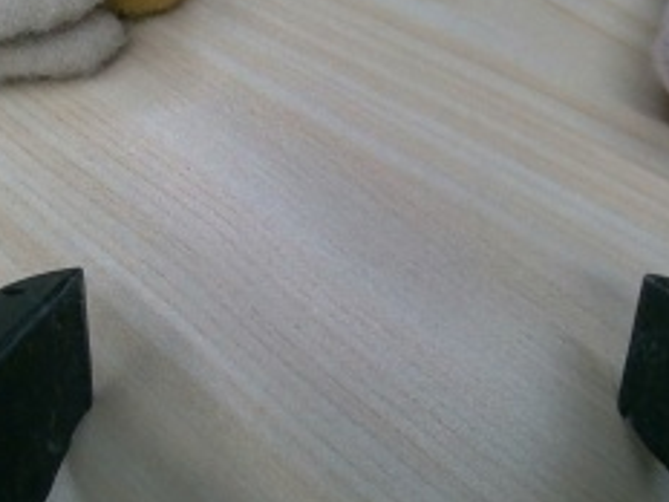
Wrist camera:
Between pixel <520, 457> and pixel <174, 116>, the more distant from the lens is pixel <174, 116>.
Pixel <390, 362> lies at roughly ten centimetres from the camera.
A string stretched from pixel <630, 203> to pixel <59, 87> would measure twelve centimetres.
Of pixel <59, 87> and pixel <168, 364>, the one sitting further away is pixel <59, 87>.
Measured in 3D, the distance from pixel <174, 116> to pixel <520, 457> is nine centimetres.
